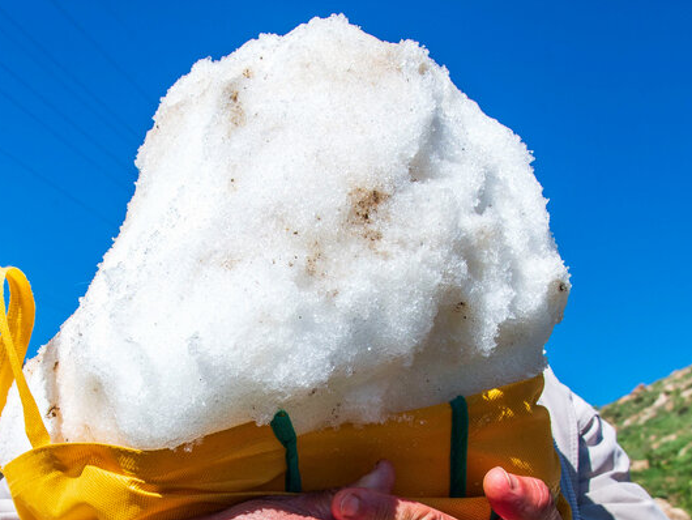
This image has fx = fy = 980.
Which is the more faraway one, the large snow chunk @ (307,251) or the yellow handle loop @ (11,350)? yellow handle loop
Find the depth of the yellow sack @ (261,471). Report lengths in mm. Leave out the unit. 540
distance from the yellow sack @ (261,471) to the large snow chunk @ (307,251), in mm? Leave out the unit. 123
